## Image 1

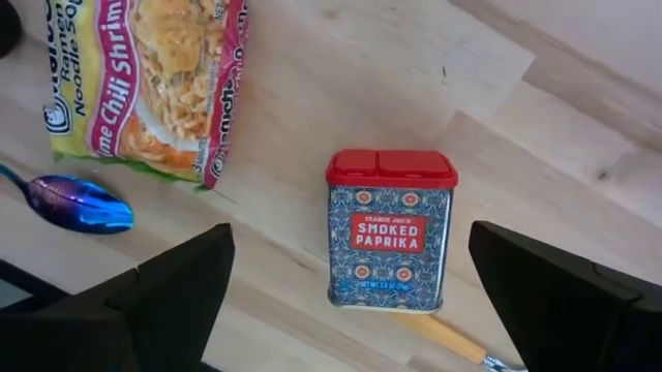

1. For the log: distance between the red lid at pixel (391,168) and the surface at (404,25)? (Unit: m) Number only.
0.080
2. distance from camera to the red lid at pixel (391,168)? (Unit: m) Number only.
0.166
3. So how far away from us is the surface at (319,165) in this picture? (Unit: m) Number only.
0.214
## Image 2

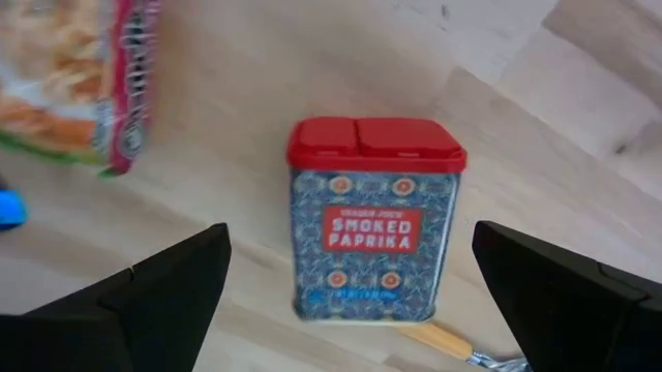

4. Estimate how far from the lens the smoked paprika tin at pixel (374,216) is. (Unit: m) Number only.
0.127
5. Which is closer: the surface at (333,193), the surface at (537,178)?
surface at (333,193)
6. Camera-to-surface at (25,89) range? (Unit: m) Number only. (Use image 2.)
0.114
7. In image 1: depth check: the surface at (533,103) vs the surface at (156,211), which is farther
surface at (156,211)
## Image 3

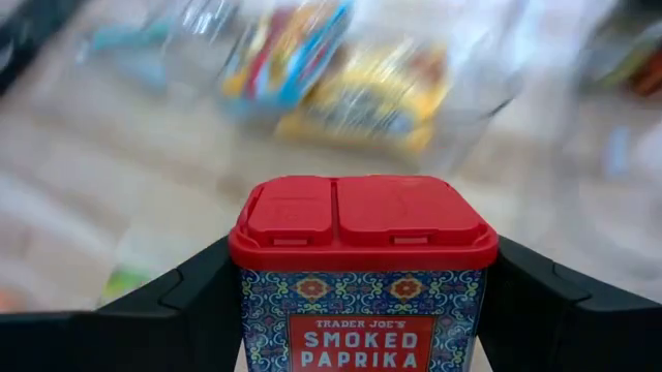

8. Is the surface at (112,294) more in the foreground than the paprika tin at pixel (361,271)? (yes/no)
No.
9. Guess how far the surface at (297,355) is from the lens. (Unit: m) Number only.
0.088
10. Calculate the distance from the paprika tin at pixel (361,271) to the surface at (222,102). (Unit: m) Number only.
0.330
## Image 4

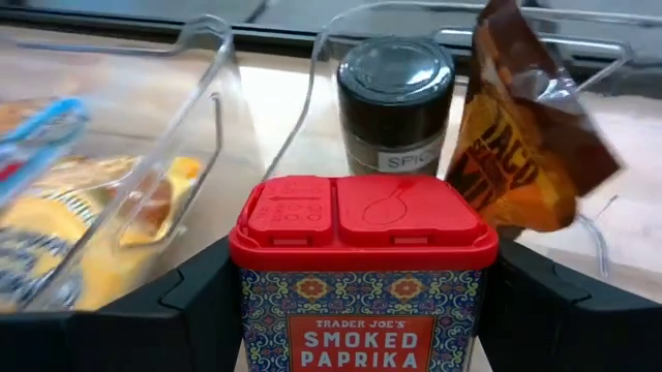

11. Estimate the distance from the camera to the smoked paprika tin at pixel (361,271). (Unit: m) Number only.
0.077
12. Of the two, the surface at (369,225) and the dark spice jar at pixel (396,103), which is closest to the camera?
surface at (369,225)
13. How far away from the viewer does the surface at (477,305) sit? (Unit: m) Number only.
0.081
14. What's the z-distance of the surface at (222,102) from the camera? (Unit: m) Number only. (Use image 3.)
0.364
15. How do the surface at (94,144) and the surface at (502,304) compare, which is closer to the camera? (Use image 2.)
surface at (502,304)
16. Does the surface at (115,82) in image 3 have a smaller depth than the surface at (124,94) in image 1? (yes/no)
No.
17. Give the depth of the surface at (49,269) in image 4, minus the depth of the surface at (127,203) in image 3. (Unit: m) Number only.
-0.165
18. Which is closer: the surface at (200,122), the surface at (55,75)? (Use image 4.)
surface at (200,122)
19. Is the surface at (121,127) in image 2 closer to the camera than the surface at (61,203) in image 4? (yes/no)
Yes.
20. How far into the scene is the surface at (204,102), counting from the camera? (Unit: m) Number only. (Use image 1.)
0.172
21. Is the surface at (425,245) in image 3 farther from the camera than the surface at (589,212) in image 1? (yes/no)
No.
